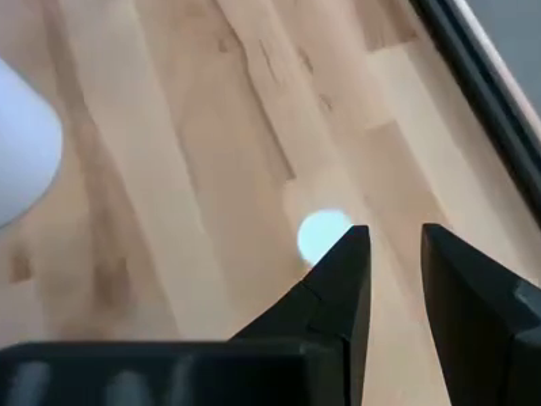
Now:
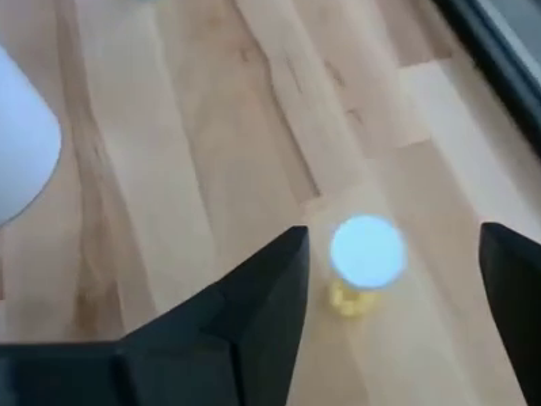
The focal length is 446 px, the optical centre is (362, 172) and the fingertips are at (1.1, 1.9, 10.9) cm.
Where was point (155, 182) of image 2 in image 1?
[150, 170]
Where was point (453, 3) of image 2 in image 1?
out of view
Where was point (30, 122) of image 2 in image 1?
[34, 126]
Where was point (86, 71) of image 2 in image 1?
[76, 65]
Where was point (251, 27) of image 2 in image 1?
[228, 17]
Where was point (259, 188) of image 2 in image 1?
[241, 173]
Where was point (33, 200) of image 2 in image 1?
[45, 190]
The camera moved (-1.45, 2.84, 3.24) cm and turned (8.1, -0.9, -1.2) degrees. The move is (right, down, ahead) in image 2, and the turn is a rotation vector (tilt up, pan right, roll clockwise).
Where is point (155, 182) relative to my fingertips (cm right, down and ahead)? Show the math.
In image 1: (150, 170)
Lens distortion: small
With the camera's turn undone = (150, 170) rotated by (-8.1, 0.9, 1.2) degrees = (156, 229)
Disparity in y = 229 - 182 = 47 px
Pixels from centre = 229 - 172 = 57 px
Depth = (focal length × move down - pixels from centre × move ahead) / disparity = (446 × 2.84 - 57 × 3.24) / 47 = (1266.64 - 184.68) / 47 = 1081.96 / 47 = 23.0 cm
Right of the camera = (x - centre x) × depth / focal length = (155 - 362) × 23.0 / 446 = -10.7 cm
Down from the camera = (y - centre y) × depth / focal length = (182 - 172) × 23.0 / 446 = 0.5 cm
Offset = (right, down, depth) - fingertips = (-10.7, 0.5, 23.0) - (1.1, 1.9, 10.9) = (-11.8, -1.4, 12.1) cm
If I closed now, would that point be between the fingertips? no
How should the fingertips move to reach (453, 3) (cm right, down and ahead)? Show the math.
In image 1: out of view, so can't triangulate
Estimated depth ≈ 30.1 cm
Right of the camera = (x - centre x) × depth / focal length = (453 - 362) × 30.1 / 446 = 6.1 cm
Down from the camera = (y - centre y) × depth / focal length = (3 - 172) × 30.1 / 446 = -11.4 cm
Offset = (right, down, depth) - fingertips = (6.1, -11.4, 30.1) - (1.1, 1.9, 10.9) = (5.0, -13.3, 19.2) cm
If I closed now, would that point be between the fingertips? no
